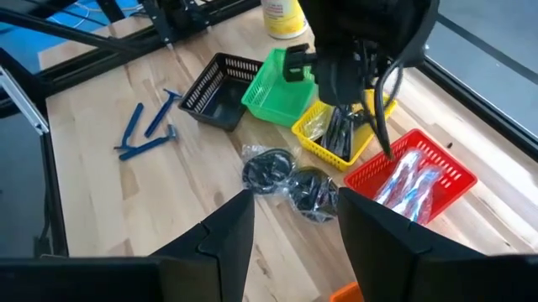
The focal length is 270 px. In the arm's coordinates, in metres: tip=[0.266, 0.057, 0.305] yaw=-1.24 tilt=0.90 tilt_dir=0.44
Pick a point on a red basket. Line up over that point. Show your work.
Red basket: pixel (366, 179)
Going straight down, the gripper lands at: (312, 279)
Offset right in the image ≈ 0.097 m
Offset up in the image ≈ 0.147 m
Image right, in the arm's axes = (cos(yaw), sin(yaw)) = (cos(-1.24), sin(-1.24)) = (0.325, -0.946)
Image up, in the arm's axes = (-sin(yaw), cos(yaw)) = (0.946, 0.325)
Move = offset right · image right + offset up · image up = 0.097 · (0.325, -0.946) + 0.147 · (0.946, 0.325) = (0.171, -0.044) m
Target = tip + move = (0.266, 0.057) + (0.171, -0.044) = (0.437, 0.013) m
Distance to move = √(0.171² + (-0.044)²) = 0.177 m
Lined up before moving (within 0.02 m)? 0.177 ≥ 0.02, so no
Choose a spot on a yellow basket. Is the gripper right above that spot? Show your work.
Yellow basket: pixel (314, 112)
Going straight down, the gripper lands at: (312, 279)
Offset right in the image ≈ 0.022 m
Offset up in the image ≈ 0.260 m
Image right, in the arm's axes = (cos(yaw), sin(yaw)) = (cos(-1.24), sin(-1.24)) = (0.325, -0.946)
Image up, in the arm's axes = (-sin(yaw), cos(yaw)) = (0.946, 0.325)
Move = offset right · image right + offset up · image up = 0.022 · (0.325, -0.946) + 0.260 · (0.946, 0.325) = (0.253, 0.064) m
Target = tip + move = (0.266, 0.057) + (0.253, 0.064) = (0.519, 0.121) m
Distance to move = √(0.253² + 0.064²) = 0.261 m
Lined up (within 0.02 m)? 0.261 ≥ 0.02, so no
